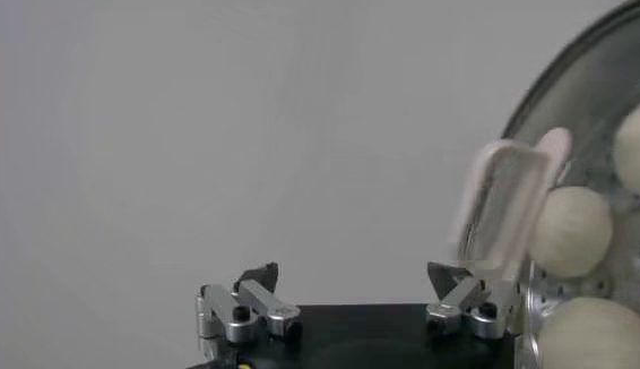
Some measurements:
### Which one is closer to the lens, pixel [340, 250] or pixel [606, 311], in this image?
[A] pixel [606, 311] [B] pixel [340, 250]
[A] pixel [606, 311]

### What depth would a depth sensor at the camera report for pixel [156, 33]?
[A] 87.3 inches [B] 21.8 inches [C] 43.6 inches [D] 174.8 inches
[B] 21.8 inches

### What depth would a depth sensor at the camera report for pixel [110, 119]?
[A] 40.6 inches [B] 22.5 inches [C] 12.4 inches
[B] 22.5 inches

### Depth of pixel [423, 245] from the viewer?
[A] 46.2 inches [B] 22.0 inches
[B] 22.0 inches

